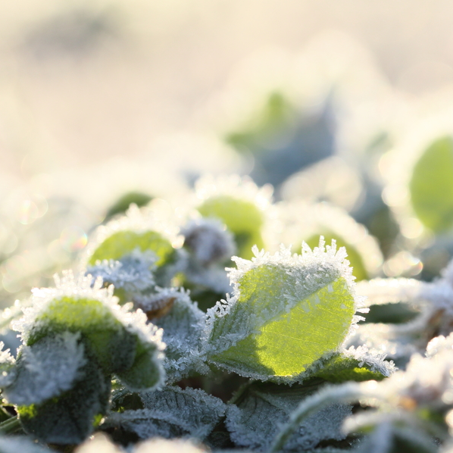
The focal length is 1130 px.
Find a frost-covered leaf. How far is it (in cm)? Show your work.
Pixel: (282, 313)
Endpoints: (211, 363), (349, 268)
Span in the image = √((349 − 211)² + (363 − 268)²) = 168 px
Real span ≈ 2.0 cm
Depth = focal length × real span / span in the image = 1130 × 2.0 / 168 = 13.5 cm
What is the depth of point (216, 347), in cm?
13.4
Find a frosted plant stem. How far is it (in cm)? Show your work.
Pixel: (325, 401)
Endpoints: (273, 439), (375, 382)
Span in the image = √((375 − 273)² + (439 − 382)²) = 117 px
Real span ≈ 1.2 cm
Depth = focal length × real span / span in the image = 1130 × 1.2 / 117 = 11.6 cm
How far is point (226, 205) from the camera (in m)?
0.168
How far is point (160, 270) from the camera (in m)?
0.153
